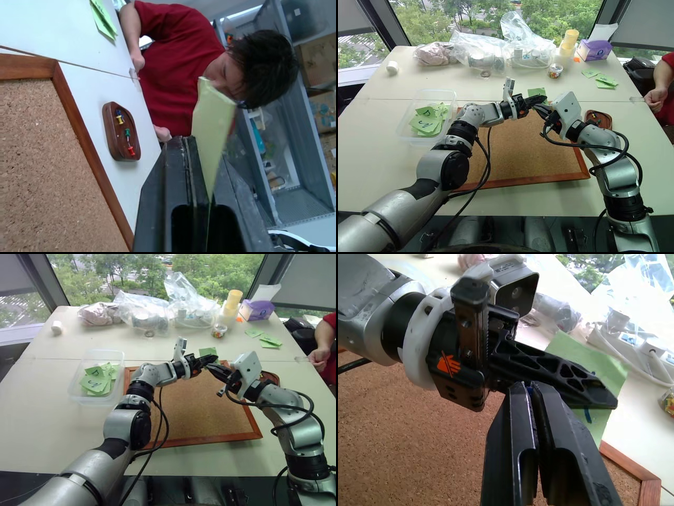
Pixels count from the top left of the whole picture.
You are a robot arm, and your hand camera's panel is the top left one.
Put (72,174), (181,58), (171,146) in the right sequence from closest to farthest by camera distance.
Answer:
(171,146) → (72,174) → (181,58)

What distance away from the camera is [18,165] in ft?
0.434

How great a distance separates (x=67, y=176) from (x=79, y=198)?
23 millimetres

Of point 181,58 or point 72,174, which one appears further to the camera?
point 181,58

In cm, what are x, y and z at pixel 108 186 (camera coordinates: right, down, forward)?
(-6.7, 6.7, 23.1)

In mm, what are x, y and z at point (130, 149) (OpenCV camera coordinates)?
(-55, 33, 307)

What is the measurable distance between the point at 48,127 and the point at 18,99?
0.100 feet

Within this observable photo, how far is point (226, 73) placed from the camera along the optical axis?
64.9 cm

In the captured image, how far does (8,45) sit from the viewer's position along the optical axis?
0.486 ft

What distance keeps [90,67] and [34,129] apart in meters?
0.164

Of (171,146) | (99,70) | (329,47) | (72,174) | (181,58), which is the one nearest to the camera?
(171,146)

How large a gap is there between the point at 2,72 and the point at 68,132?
70mm

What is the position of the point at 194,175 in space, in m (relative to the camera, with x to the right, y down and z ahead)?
(0.009, 0.016, 0.067)

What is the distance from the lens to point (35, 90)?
16.9cm

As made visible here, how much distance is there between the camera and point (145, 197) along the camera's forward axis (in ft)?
0.207

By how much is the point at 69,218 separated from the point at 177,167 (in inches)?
5.31

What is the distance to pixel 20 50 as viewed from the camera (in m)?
0.159

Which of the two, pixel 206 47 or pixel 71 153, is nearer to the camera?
pixel 71 153

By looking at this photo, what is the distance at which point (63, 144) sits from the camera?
7.15 inches

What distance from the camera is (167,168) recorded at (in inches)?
2.70

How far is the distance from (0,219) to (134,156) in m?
0.205

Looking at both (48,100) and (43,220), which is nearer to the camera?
(43,220)

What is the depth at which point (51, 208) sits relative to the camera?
14.7cm
